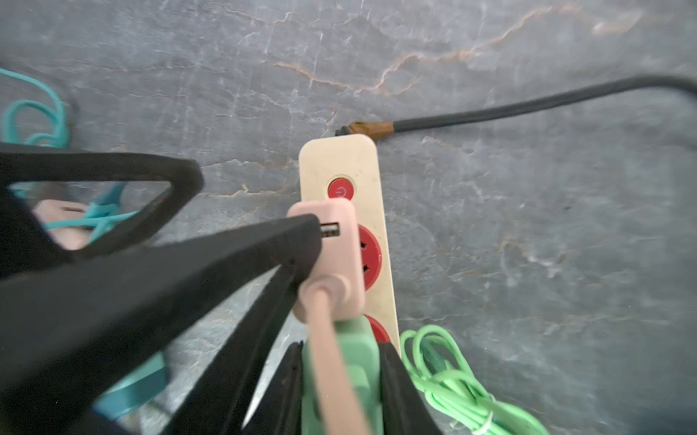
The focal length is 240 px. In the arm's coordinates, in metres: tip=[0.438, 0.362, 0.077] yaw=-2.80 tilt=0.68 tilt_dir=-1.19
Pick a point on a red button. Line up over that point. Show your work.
Red button: pixel (339, 189)
Spot straight below the gripper: (342, 355)
Gap right in the image ~ -0.002 m
Gap up in the image ~ 0.072 m
Image right, in the arm's axes = (cos(yaw), sin(yaw)) = (cos(-2.80), sin(-2.80)) = (-0.942, -0.335)
Image up, in the arm's axes = (-sin(yaw), cos(yaw)) = (0.335, -0.942)
Move = gap right * image right + gap up * image up = -0.002 * (-0.942, -0.335) + 0.072 * (0.335, -0.942) = (0.026, -0.067) m
Goal = tip + move = (0.438, 0.362) + (0.026, -0.067) = (0.464, 0.295) m
Distance to move = sqrt(0.026**2 + (-0.067)**2) = 0.072 m
Lined up to begin with (within 0.02 m)? 0.072 >= 0.02, so no
